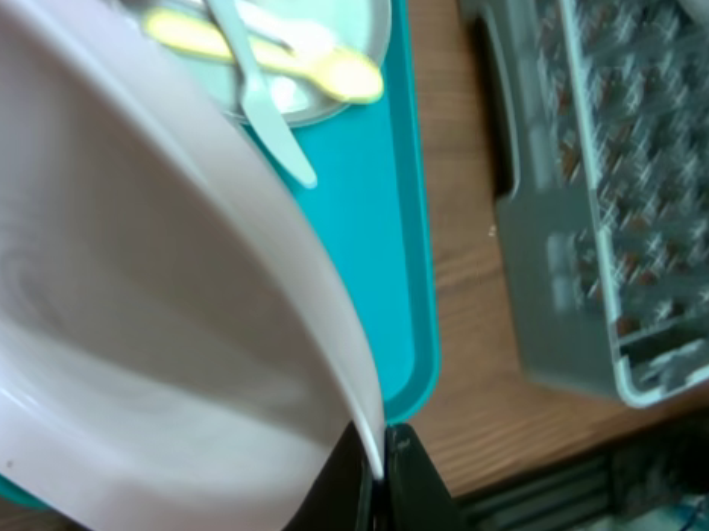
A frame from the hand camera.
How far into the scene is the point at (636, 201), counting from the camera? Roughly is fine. About 45 centimeters.
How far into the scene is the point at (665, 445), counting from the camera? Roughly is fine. About 45 centimeters.
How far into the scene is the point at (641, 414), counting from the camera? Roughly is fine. About 48 centimeters.
